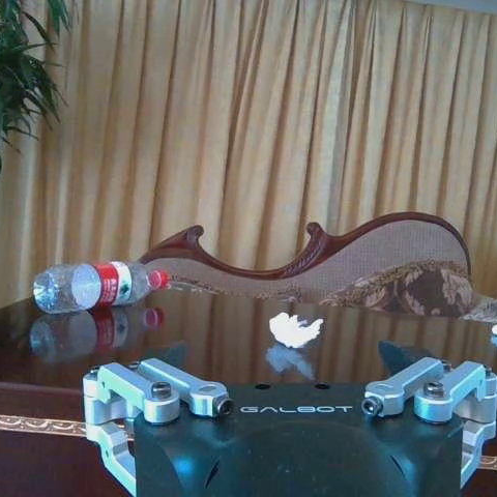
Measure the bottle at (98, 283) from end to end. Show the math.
True size ≈ 19.9 cm
Edge pixels: (33, 292), (166, 275)
Size in the image = sqrt((166 - 33)^2 + (292 - 275)^2) = 134 px
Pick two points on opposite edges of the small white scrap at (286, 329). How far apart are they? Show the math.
True size ≈ 6.2 cm
Edge pixels: (269, 327), (317, 335)
Size in the image = sqrt((317 - 269)^2 + (335 - 327)^2) = 49 px
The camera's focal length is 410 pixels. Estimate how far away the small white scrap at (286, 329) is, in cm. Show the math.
Distance = focal length * true size / size in the image = 410 * 6.2 / 49 = 51.9 cm
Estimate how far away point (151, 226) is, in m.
2.430
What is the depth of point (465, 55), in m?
2.498
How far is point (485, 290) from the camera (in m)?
2.614
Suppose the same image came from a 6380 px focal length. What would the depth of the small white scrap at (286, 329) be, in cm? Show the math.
Distance = focal length * true size / size in the image = 6380 * 6.2 / 49 = 807.3 cm
